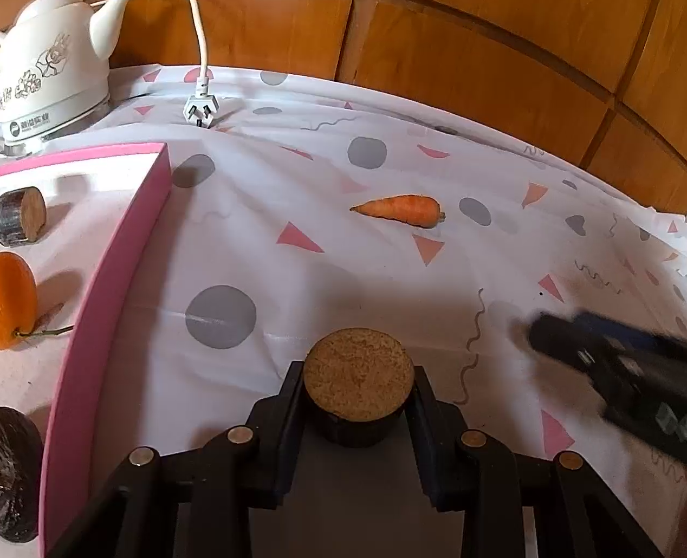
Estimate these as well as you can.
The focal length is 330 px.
- So how far away from us is the pink-walled shallow tray near 103,281 in this picture (cm)?
= 10.0
- The point at 426,311 — depth (cm)?
= 16.6
- How far off is the point at 323,41 from whoever took this picture (cm)?
= 32.3
- Ranking the point at 258,371 and the point at 77,338 by distance from the camera, which comes out farther?
= point at 258,371
- Looking at this photo, what's the depth of the point at 548,401 (cm)?
= 13.9
- What's the depth of the point at 129,390 in this frame (cm)?
= 9.9
- How far is the point at 351,84 from where the picture was taken (cm)?
= 36.6
